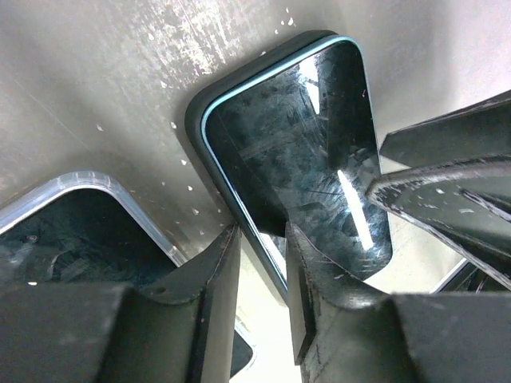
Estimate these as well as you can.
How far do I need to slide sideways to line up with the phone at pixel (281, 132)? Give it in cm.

0.8 to the right

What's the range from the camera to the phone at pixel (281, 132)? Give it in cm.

12.7

